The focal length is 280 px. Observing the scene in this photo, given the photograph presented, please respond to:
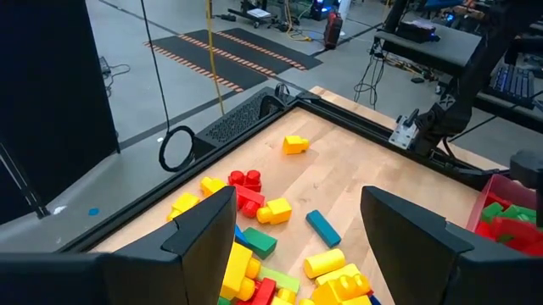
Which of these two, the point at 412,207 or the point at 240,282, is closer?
the point at 412,207

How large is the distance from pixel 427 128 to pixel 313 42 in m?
3.567

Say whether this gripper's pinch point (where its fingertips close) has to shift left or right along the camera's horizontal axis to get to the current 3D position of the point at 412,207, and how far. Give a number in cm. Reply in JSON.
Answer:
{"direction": "right", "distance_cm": 3.2}

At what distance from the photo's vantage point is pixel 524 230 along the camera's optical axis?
0.486 meters

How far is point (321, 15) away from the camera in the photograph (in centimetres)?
481.4

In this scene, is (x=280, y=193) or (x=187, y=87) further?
(x=187, y=87)

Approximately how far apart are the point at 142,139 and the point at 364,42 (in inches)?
144.98

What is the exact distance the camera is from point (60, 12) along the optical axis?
3.651ft

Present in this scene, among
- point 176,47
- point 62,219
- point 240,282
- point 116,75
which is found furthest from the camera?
point 176,47

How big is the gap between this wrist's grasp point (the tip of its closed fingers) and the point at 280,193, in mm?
448

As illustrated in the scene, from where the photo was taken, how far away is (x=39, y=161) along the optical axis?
1.222 meters

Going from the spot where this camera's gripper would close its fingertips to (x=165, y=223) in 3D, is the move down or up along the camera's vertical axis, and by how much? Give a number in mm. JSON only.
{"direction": "down", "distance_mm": 94}

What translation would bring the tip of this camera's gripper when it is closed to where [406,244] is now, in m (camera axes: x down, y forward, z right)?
(0.006, -0.034, 0.027)

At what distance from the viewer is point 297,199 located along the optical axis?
21.60 inches

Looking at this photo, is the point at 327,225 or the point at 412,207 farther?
the point at 327,225

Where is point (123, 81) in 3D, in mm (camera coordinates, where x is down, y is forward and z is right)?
(-634, 2344, -1290)

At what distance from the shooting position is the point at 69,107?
129.0cm

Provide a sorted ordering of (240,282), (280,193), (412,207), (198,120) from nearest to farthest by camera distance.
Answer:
(412,207), (240,282), (280,193), (198,120)

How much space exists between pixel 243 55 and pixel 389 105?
5.546 feet

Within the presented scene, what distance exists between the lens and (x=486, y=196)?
575 mm

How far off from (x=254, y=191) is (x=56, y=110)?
47.56 inches

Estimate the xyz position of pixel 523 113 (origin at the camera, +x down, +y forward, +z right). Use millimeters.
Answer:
(-151, 967, 889)

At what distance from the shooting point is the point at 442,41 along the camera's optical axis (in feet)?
3.803

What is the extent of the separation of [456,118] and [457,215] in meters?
0.216

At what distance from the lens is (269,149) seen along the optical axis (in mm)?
658

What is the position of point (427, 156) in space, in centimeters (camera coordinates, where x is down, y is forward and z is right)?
(0.2, 70.8, 39.7)

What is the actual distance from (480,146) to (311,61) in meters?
1.973
